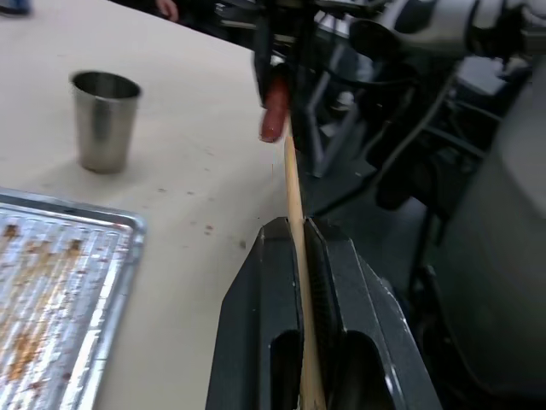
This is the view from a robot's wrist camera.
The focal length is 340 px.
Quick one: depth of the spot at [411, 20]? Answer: Approximately 35.6 cm
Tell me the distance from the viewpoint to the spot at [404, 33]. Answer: Approximately 36.4 cm
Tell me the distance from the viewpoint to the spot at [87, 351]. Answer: Approximately 22.7 cm
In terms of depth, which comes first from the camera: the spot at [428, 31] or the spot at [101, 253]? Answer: The spot at [101, 253]
